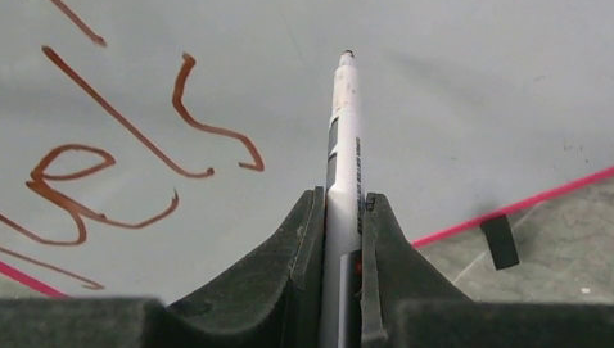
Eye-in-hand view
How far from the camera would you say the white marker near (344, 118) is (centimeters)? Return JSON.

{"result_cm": 15.8}

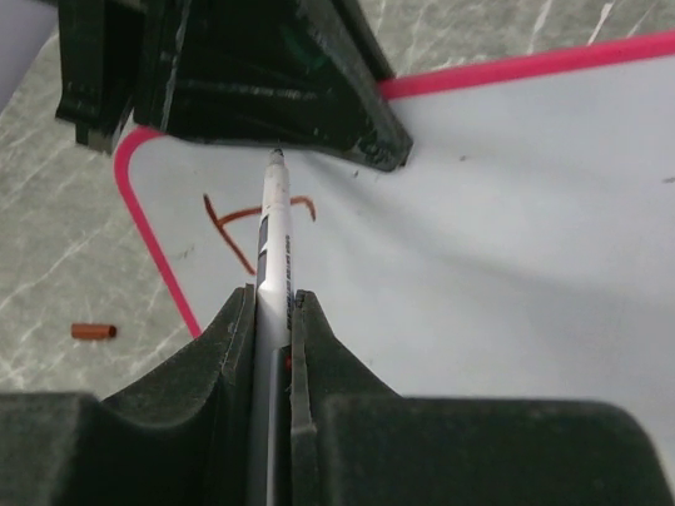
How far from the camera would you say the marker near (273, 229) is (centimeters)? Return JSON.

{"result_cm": 15.5}

